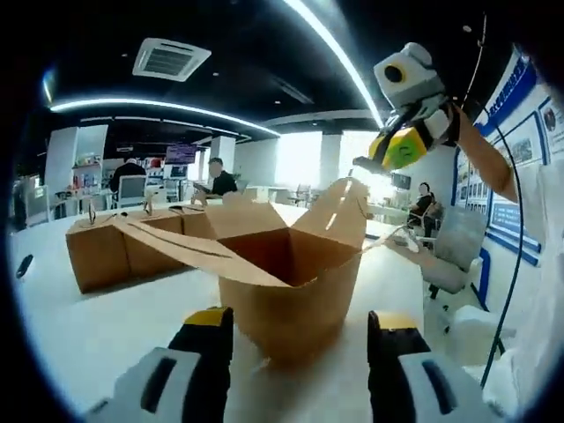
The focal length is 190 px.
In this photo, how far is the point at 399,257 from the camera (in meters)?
0.385

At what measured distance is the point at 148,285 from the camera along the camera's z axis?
0.179 metres

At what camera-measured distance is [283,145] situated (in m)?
4.911

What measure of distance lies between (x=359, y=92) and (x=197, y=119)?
154.48 inches

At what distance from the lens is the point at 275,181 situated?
16.938 feet

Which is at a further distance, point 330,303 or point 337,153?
point 337,153

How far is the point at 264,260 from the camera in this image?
0.662ft

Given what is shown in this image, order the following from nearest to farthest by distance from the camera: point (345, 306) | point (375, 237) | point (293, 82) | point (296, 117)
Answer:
point (345, 306) < point (375, 237) < point (293, 82) < point (296, 117)

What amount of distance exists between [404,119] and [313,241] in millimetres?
179

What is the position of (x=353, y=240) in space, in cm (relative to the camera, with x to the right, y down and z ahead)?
(5.6, 1.3, 17.4)

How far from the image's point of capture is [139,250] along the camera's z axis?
0.184 meters

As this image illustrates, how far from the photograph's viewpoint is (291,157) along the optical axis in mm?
4861

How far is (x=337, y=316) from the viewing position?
0.493 ft

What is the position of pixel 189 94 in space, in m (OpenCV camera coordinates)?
(-2.052, -2.556, 2.485)

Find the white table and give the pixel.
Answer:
[105, 327]

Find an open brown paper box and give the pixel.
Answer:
(292,290)

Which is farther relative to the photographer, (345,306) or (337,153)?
(337,153)

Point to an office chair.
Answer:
[449, 263]

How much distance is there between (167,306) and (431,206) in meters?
3.530

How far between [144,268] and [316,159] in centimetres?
480.2
